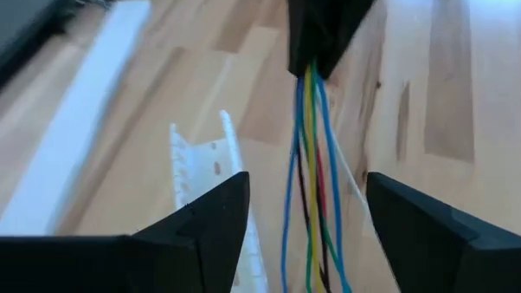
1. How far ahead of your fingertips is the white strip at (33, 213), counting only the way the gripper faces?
11.7 cm
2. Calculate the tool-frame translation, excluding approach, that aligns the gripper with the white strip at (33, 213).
23.5 cm left, 9.3 cm down
